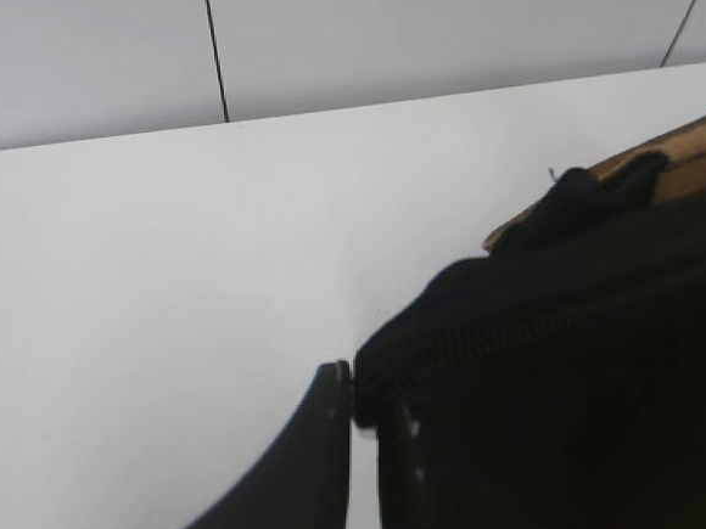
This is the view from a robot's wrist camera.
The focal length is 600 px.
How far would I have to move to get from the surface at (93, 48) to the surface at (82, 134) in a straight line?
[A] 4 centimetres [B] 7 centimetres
B

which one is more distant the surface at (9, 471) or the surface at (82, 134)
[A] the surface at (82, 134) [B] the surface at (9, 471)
A

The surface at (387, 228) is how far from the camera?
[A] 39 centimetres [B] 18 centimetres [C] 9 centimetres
A

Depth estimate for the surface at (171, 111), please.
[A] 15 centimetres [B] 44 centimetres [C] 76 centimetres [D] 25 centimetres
B

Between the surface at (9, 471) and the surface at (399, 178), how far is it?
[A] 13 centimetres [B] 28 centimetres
B

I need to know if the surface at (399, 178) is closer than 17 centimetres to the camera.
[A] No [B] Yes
A

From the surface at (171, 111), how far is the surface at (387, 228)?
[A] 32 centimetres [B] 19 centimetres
B

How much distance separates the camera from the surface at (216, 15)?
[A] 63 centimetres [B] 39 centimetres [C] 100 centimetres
B

